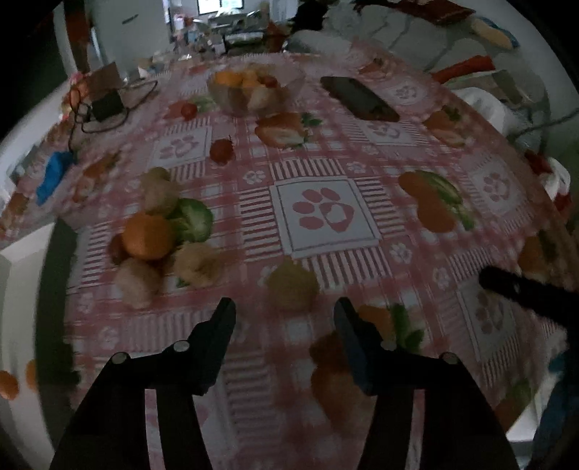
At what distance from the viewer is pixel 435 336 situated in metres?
0.119

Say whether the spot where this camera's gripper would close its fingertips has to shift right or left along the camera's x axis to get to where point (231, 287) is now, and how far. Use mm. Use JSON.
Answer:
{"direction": "left", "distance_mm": 33}

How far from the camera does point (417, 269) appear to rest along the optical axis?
0.474 ft

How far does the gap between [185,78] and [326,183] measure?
433mm

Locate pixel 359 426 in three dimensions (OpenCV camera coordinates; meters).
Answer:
(0.044, 0.104, 0.093)

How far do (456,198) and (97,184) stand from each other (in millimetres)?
406

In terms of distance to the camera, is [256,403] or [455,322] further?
[455,322]

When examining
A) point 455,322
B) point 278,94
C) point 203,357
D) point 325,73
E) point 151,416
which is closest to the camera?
point 203,357

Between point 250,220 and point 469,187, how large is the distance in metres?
0.256

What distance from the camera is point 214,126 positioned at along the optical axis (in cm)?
22.9

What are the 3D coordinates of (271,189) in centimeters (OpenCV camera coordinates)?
(-1.0, -4.6, 17.6)

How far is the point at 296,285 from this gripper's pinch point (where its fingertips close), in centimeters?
1.4

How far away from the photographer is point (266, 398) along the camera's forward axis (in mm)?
103

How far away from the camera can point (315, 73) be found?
347 mm

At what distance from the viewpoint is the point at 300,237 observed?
154 mm

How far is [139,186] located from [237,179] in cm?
10.4

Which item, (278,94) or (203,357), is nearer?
(203,357)

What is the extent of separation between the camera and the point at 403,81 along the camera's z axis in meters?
0.296

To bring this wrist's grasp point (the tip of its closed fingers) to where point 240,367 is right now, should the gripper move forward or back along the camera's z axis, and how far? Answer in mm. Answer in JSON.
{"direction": "back", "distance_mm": 18}

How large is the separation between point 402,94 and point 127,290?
0.481m

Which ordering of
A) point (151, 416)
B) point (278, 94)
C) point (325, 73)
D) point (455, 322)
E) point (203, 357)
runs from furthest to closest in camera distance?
1. point (325, 73)
2. point (278, 94)
3. point (455, 322)
4. point (151, 416)
5. point (203, 357)

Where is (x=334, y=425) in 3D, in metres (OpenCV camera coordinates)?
(0.028, 0.101, 0.094)

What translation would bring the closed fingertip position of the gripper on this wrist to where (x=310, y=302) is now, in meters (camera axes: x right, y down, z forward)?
(0.016, -0.001, 0.001)

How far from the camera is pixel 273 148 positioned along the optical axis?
8.06 inches

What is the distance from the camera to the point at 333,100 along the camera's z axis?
0.891 feet

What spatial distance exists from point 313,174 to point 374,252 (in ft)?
0.280

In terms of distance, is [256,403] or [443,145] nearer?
[256,403]
